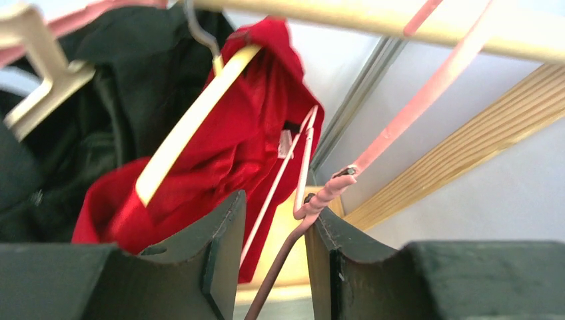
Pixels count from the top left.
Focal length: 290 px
Prompt: The wooden rod near [373, 21] from the point at [562, 116], distance? Give it in inches. A rough figure will do.
Response: approximately 9 in

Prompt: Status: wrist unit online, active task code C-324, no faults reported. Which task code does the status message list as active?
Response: C-324

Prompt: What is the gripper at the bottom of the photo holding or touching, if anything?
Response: It has a thin pinkish strip of a hanger between its jaws.

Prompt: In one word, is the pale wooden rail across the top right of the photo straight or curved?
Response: Straight

Prompt: Tell me the distance between the camera and the wooden rod near [373, 21]. Give it in inches. A rough figure will do.
Response: approximately 6 in

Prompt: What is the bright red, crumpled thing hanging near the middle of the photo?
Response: A red piece of fabric or clothing

